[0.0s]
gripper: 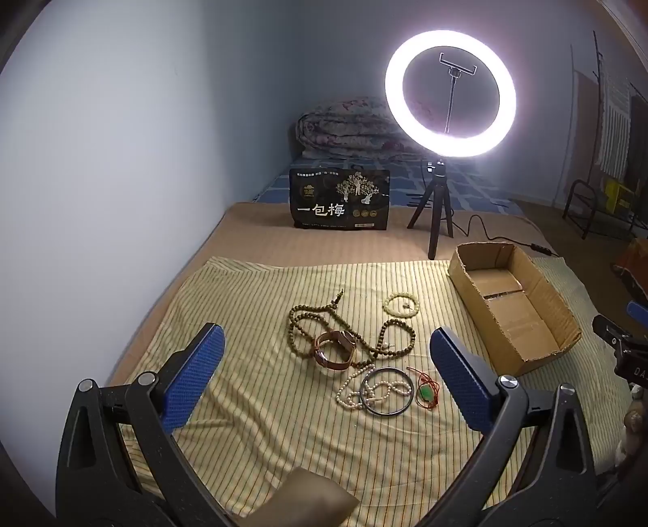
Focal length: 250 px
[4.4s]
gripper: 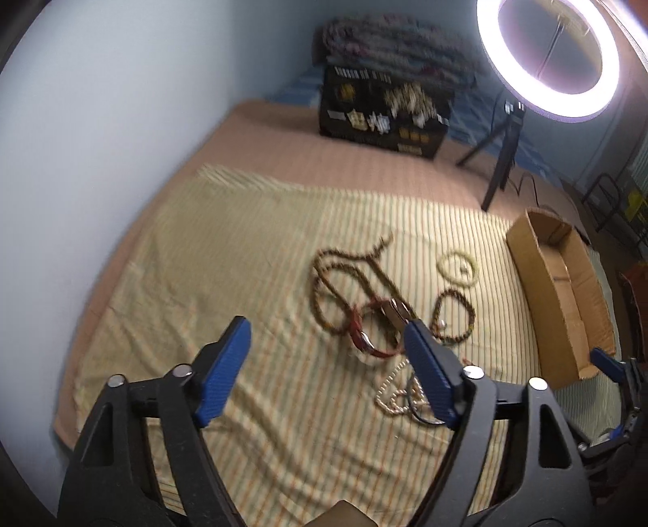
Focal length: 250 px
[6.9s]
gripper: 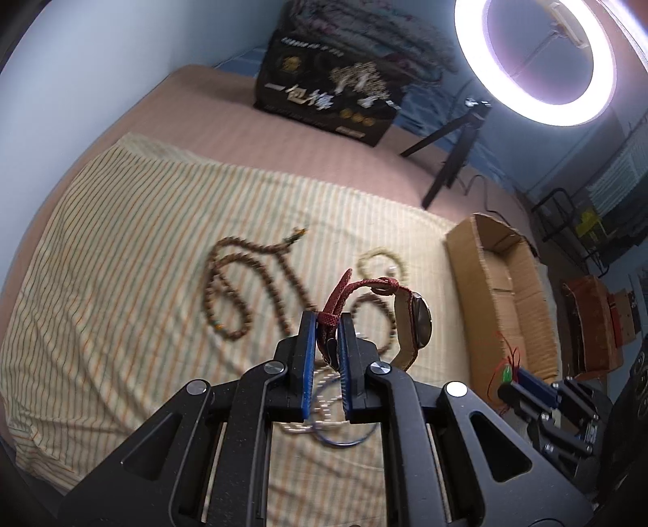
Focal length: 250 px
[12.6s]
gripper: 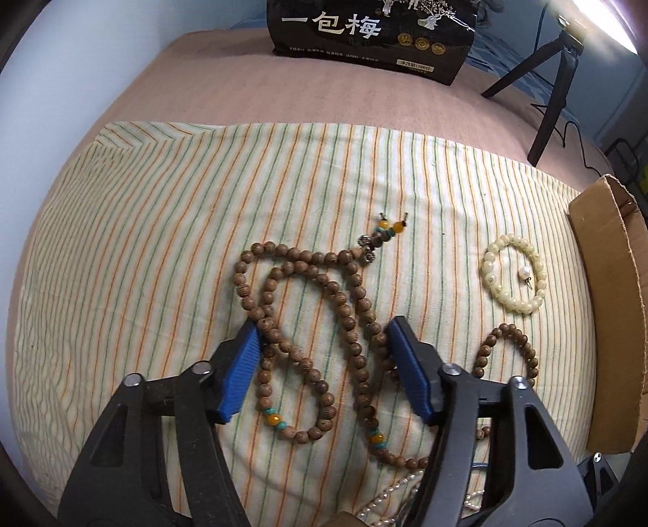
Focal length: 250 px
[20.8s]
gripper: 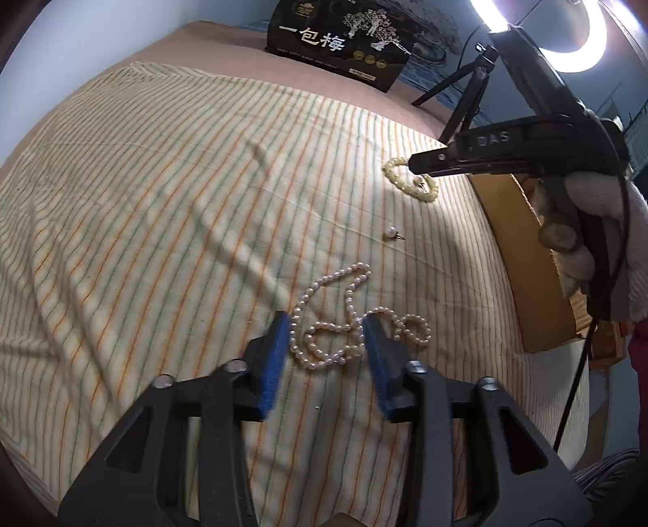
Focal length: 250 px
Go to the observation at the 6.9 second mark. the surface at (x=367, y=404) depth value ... 65 mm
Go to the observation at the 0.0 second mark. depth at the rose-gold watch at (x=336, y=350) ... 335 mm
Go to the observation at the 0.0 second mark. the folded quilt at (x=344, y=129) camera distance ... 1109 mm
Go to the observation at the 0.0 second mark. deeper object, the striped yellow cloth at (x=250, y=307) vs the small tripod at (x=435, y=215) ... the small tripod
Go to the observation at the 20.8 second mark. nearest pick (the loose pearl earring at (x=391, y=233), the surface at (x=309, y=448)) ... the surface at (x=309, y=448)
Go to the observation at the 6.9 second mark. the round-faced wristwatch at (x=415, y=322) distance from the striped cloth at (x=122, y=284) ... 239 mm
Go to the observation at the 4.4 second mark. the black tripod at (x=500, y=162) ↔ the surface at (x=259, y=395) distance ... 470 mm
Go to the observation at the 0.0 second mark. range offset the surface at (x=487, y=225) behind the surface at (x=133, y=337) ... 250 mm
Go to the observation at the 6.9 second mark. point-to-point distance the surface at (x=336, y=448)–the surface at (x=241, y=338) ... 129 mm
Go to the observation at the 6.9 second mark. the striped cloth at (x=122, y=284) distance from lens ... 173 mm
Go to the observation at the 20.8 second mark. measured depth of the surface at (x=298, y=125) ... 210 mm
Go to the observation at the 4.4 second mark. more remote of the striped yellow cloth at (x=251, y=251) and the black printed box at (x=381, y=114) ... the black printed box
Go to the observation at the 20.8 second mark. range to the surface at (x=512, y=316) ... 188 mm
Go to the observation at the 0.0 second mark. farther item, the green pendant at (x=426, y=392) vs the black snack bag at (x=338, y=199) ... the black snack bag
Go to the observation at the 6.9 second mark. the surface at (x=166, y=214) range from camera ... 220 mm
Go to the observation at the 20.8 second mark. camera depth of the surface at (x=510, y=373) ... 156 mm
